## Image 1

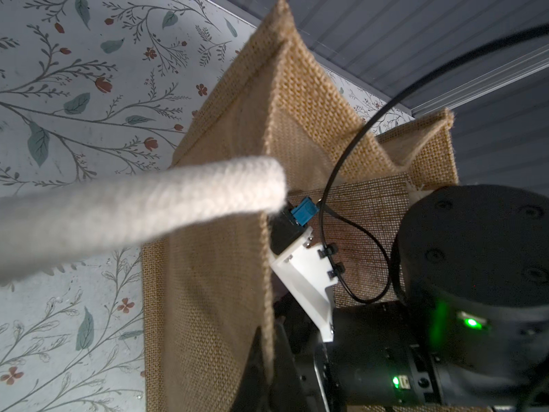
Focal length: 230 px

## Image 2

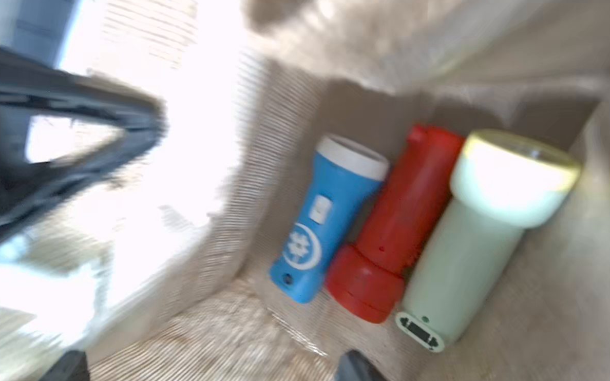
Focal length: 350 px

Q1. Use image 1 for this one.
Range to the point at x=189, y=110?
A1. 0.313 metres

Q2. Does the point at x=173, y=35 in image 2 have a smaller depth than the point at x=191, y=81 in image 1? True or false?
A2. true

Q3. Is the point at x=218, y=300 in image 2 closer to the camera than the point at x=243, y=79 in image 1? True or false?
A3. false

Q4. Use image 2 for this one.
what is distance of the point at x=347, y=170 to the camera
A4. 0.263 metres

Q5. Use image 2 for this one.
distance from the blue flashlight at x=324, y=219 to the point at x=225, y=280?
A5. 0.090 metres

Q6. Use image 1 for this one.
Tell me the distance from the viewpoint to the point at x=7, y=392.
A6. 0.182 metres

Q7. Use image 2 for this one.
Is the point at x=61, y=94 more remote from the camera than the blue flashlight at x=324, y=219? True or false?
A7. false

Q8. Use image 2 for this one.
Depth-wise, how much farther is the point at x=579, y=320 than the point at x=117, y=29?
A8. 0.057 metres

